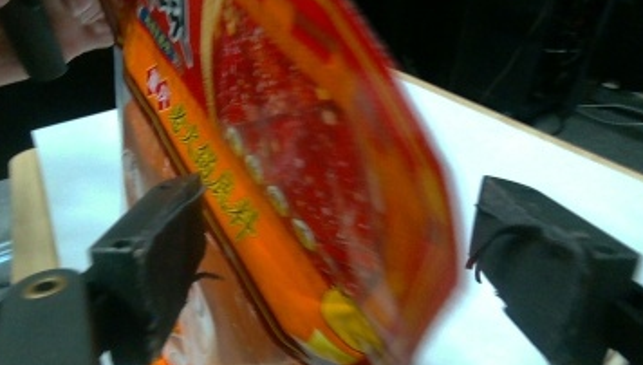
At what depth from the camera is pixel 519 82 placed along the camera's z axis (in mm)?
1564

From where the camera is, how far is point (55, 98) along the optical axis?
3.676 feet

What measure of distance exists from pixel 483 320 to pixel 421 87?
0.389 m

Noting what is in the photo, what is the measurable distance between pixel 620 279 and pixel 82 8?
0.821 feet

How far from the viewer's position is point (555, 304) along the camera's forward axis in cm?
7.2

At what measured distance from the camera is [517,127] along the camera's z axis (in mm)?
492

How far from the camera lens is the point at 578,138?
5.366ft

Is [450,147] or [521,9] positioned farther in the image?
[521,9]

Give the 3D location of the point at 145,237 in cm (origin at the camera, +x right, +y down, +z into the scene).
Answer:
(-3.0, 1.0, 6.6)

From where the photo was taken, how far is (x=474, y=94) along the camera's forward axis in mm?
1604

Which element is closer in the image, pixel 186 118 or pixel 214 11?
pixel 214 11

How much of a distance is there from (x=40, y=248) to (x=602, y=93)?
2299mm

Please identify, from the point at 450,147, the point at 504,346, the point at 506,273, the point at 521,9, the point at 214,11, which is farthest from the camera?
the point at 521,9

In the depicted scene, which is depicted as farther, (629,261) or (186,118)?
(186,118)

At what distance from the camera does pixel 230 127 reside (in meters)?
0.131

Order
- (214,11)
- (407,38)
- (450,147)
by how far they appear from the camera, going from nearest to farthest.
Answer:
(214,11), (450,147), (407,38)

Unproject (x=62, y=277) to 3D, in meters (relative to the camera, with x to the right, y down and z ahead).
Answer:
(-0.042, 0.015, 0.061)

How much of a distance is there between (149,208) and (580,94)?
186.0 centimetres

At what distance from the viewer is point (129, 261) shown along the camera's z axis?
6.2cm

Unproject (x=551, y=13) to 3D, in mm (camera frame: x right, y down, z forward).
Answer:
(779, -573, 1368)

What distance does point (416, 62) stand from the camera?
5.444ft

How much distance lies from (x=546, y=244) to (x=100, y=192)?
16.83 inches

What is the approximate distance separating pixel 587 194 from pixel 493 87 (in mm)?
1322
